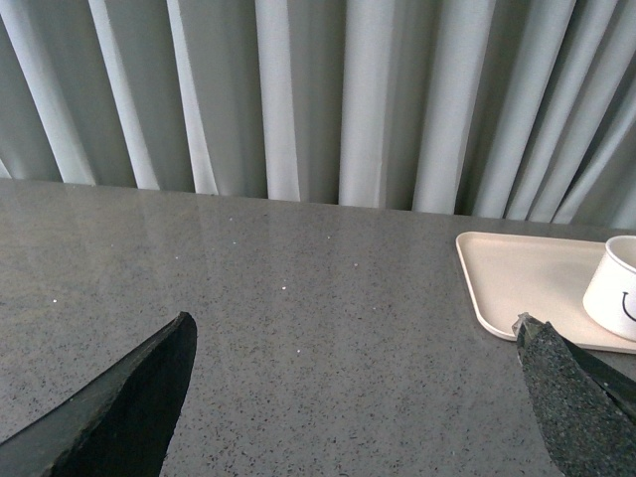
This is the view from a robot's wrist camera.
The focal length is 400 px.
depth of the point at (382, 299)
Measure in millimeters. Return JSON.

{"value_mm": 476}

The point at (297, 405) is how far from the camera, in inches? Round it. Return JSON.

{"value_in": 14}

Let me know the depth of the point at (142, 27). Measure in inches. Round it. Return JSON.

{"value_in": 23}

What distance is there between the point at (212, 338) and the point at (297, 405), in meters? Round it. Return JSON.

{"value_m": 0.12}

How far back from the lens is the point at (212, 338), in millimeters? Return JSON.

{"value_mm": 416}

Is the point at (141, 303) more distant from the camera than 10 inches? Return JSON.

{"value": true}

